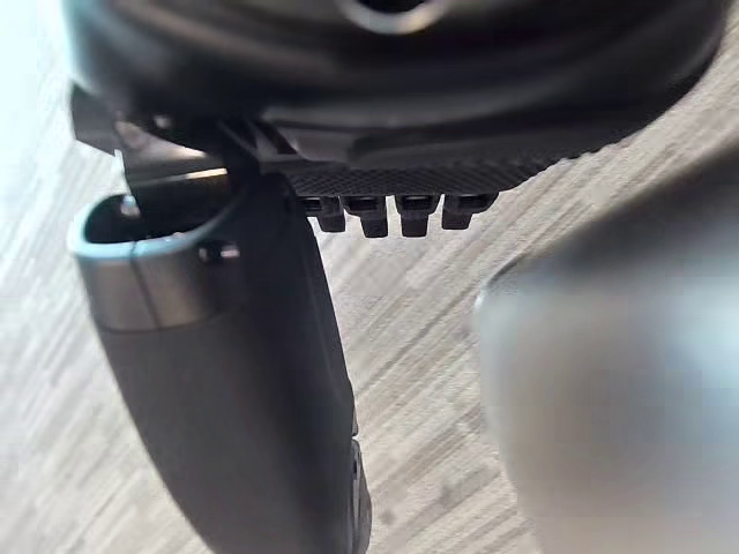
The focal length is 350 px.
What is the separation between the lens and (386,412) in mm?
703

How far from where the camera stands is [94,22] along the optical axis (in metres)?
0.037

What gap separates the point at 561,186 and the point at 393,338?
16.16 inches

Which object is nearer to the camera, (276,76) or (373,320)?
(276,76)

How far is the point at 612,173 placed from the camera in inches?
22.13

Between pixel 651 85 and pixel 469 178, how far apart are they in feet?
0.116

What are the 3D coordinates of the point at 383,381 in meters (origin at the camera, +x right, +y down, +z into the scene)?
(0.013, 0.203, 0.709)

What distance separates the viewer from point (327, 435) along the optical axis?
60 mm

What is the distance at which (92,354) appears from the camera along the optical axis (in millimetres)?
1162

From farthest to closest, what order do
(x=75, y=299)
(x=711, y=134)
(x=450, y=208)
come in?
(x=75, y=299)
(x=711, y=134)
(x=450, y=208)

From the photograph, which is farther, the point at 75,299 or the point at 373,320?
the point at 75,299

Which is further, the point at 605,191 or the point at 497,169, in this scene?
the point at 605,191

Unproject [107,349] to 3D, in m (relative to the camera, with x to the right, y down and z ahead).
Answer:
(-0.032, 0.008, 0.042)

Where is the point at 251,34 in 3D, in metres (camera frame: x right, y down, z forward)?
(-0.014, -0.027, 0.038)

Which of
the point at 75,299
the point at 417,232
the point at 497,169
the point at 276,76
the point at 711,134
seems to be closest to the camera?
the point at 276,76

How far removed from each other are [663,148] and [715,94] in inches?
4.07

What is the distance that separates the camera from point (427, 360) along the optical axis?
2.209 ft

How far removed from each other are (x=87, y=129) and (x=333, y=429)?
5.8 cm

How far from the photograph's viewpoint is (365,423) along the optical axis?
2.370 ft

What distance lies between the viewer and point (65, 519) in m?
1.186

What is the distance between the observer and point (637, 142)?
55.1 cm

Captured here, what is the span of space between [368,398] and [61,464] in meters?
1.276

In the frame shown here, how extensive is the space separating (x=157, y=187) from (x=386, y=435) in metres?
0.729
